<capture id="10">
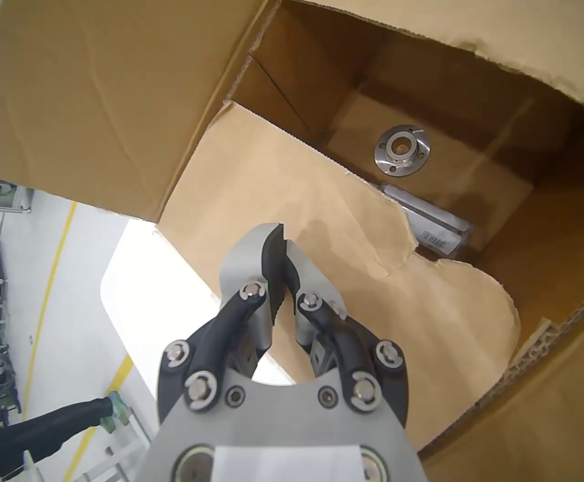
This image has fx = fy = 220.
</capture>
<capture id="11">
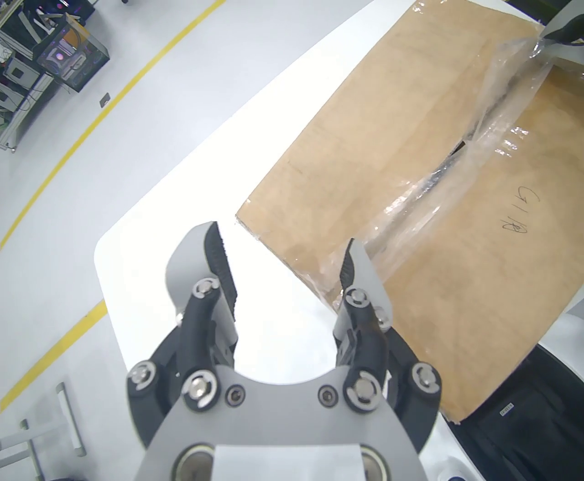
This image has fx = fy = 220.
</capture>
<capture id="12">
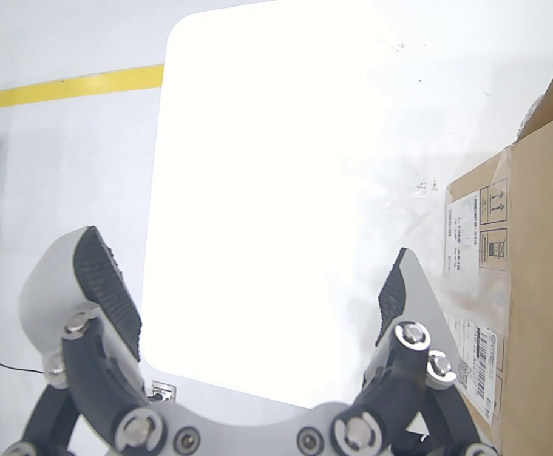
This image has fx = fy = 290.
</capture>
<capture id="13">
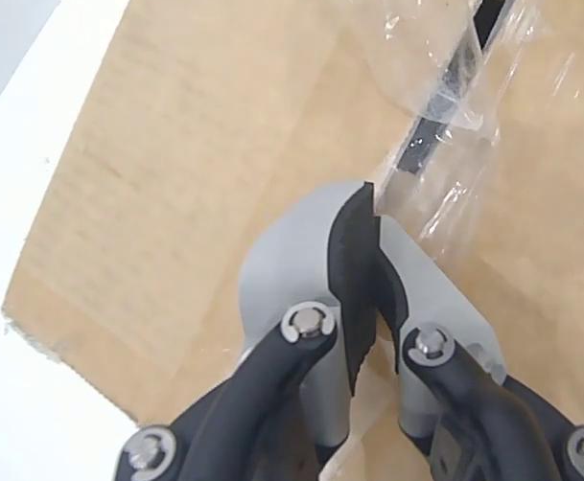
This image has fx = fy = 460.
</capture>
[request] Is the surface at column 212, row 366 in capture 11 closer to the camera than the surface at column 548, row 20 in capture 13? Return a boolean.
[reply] True
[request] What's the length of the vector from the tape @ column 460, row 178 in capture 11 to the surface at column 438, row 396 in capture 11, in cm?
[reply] 16.0 cm.
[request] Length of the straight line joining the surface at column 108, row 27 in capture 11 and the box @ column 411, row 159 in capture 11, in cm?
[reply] 367.4 cm.
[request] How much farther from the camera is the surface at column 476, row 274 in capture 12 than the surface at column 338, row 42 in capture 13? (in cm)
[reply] 13.6 cm.
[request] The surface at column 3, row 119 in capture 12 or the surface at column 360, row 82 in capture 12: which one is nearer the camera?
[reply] The surface at column 360, row 82 in capture 12.
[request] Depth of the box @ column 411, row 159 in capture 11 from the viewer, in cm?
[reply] 17.3 cm.
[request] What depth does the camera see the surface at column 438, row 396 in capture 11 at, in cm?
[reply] 6.7 cm.
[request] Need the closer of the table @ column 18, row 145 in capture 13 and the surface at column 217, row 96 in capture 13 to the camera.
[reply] The surface at column 217, row 96 in capture 13.
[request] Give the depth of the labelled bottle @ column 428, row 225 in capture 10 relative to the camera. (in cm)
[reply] 20.7 cm.
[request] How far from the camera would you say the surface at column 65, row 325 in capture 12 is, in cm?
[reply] 7.7 cm.
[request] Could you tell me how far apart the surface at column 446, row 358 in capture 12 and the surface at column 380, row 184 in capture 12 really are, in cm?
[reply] 33.4 cm.
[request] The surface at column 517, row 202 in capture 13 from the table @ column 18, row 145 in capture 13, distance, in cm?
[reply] 45.3 cm.
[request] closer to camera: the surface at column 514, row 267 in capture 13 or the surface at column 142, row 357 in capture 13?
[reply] The surface at column 514, row 267 in capture 13.
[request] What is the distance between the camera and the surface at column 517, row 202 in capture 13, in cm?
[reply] 11.5 cm.
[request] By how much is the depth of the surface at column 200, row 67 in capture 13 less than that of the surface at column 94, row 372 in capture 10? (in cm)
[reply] 156.5 cm.
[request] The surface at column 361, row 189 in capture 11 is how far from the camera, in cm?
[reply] 18.1 cm.
